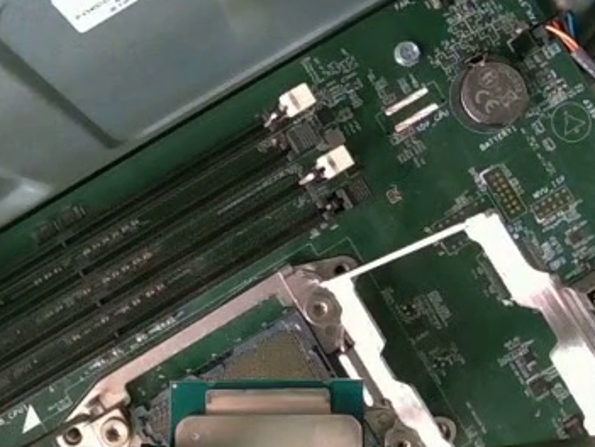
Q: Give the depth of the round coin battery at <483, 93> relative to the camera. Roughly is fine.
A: 0.21 m
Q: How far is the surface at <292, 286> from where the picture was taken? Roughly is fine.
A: 0.20 m
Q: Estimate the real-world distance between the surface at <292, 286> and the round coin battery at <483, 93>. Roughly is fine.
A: 0.08 m
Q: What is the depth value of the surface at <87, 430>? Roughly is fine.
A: 0.19 m
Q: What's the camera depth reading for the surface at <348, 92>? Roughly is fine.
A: 0.21 m
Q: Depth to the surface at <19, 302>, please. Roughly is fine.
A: 0.19 m
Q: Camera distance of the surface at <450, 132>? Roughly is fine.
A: 0.21 m
